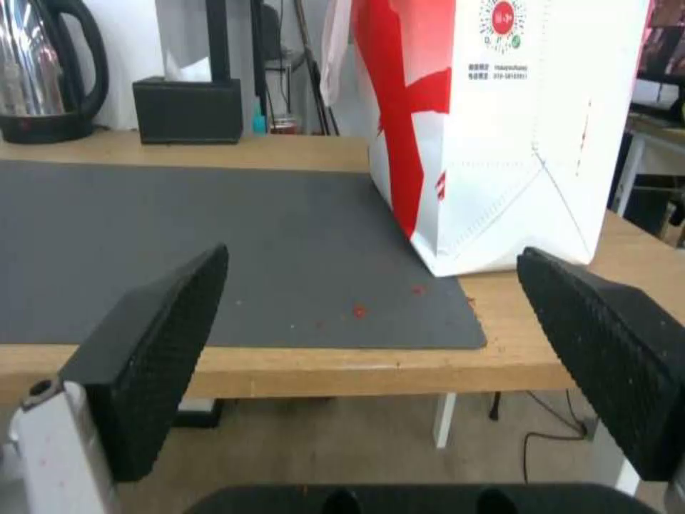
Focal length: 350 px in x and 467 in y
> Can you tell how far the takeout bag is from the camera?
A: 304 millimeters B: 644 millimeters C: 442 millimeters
A
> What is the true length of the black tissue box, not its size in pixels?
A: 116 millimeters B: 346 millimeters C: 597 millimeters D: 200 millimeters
D
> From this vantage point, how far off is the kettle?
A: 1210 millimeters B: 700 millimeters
B
